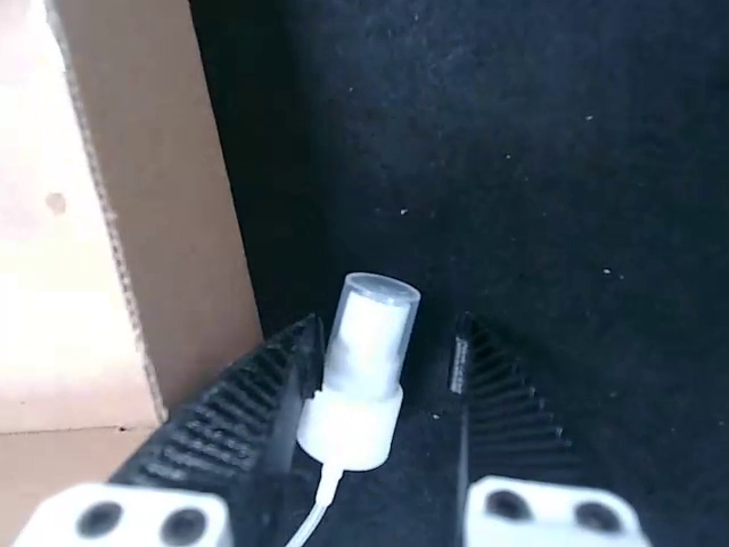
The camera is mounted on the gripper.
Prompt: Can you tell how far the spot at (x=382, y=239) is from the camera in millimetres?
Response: 124 millimetres.

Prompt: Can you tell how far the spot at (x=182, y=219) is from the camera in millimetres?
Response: 107 millimetres.

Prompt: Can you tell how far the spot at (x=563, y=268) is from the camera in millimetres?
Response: 115 millimetres.

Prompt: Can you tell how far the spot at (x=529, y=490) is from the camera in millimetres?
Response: 79 millimetres.

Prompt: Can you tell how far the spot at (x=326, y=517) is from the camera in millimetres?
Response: 145 millimetres.

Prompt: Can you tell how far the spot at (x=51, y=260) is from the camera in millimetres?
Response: 148 millimetres.

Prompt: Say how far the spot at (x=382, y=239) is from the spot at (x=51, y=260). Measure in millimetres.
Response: 97 millimetres.

